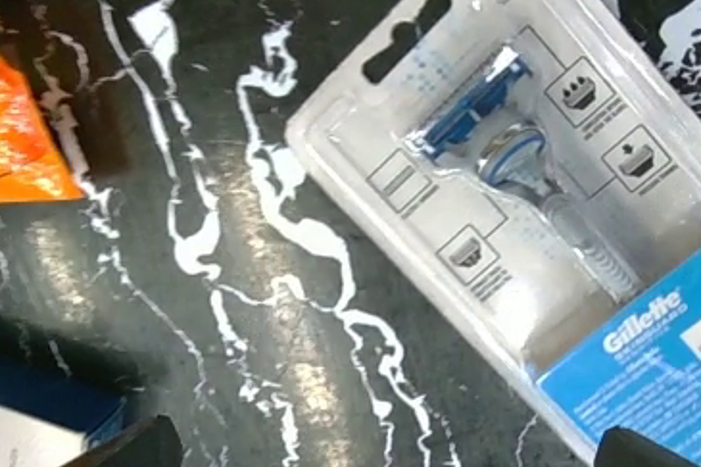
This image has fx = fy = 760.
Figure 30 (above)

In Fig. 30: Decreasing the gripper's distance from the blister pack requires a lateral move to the right.
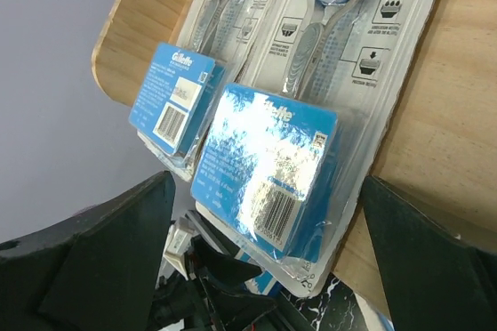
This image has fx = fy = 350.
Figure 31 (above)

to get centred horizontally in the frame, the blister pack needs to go left.
